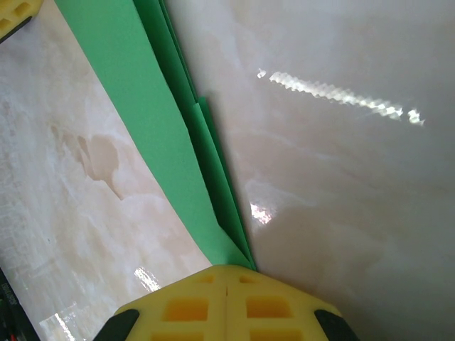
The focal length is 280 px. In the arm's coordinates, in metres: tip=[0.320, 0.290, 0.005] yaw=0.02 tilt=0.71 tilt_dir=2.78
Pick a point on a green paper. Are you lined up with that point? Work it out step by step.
Green paper: pixel (106, 26)
Where the gripper would land if it went straight down: (229, 279)
Offset right in the picture ≈ -0.047 m
Offset up in the picture ≈ 0.085 m
Picture right, in the arm's axes = (cos(yaw), sin(yaw)) = (cos(0.02), sin(0.02)) = (1.000, 0.020)
Picture up, in the arm's axes = (-sin(yaw), cos(yaw)) = (-0.020, 1.000)
Move = offset right · picture right + offset up · picture up = -0.047 · (1.000, 0.020) + 0.085 · (-0.020, 1.000) = (-0.049, 0.084) m
Goal = tip + move = (0.320, 0.290) + (-0.049, 0.084) = (0.271, 0.374) m
Distance to move = √((-0.049)² + 0.084²) = 0.097 m
Lined up (within 0.02 m)? 0.097 ≥ 0.02, so no
